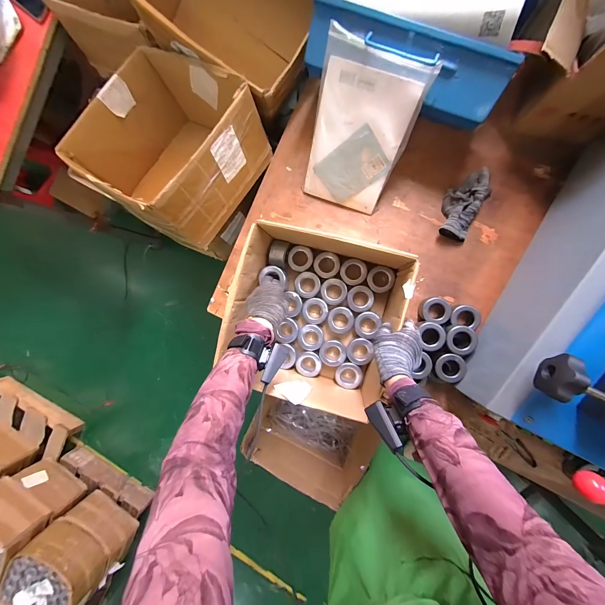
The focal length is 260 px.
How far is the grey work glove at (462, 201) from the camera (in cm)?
57.9
